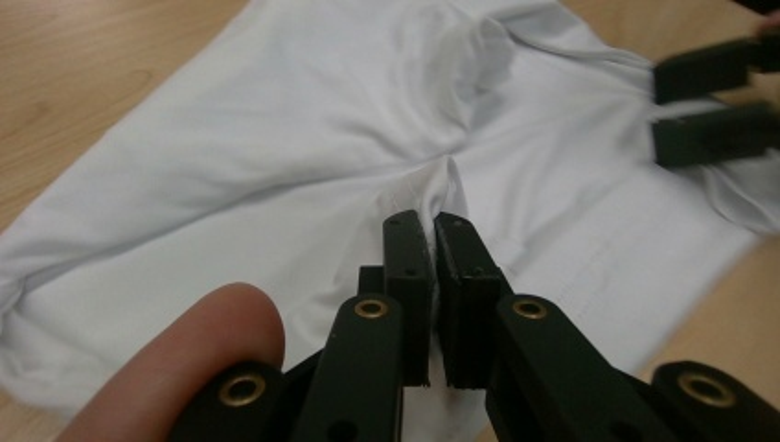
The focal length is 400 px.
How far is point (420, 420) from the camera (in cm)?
9.4
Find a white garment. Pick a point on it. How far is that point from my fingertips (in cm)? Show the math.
Where the fingertips would meet: pixel (424, 247), depth ≈ 11.4 cm
White garment: pixel (359, 109), depth ≈ 17.1 cm
Ahead = object depth - fingertip depth = 17.1 - 11.4 = 5.7 cm
Right of the fingertips ≈ -2.3 cm
Down from the fingertips ≈ -5.5 cm
Straight-line distance = √(ahead² + right² + down²) = √(5.7² + (-2.3)² + (-5.5)²) = 8.2 cm
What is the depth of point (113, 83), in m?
0.174
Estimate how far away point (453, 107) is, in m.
0.177
